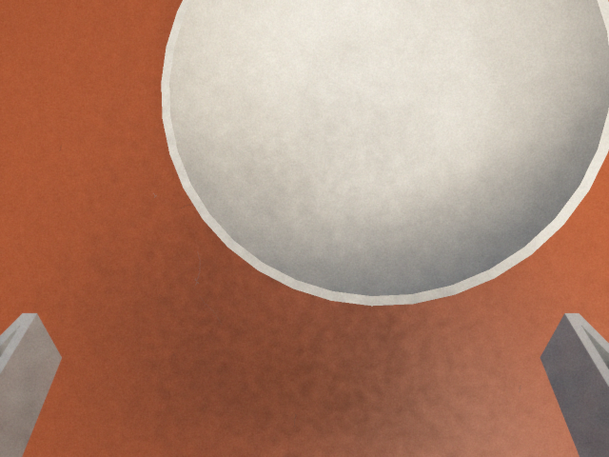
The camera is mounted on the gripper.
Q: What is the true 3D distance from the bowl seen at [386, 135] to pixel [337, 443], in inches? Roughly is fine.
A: Just about 5 in.
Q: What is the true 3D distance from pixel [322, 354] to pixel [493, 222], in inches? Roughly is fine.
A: Just about 3 in.
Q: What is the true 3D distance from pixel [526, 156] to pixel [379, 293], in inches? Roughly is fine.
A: Just about 3 in.
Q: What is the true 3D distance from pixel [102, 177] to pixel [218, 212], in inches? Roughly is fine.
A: Just about 3 in.
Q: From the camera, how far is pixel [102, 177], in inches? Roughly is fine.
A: Depth: 8 in.
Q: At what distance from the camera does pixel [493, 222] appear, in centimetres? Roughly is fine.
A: Somewhere near 16 cm.
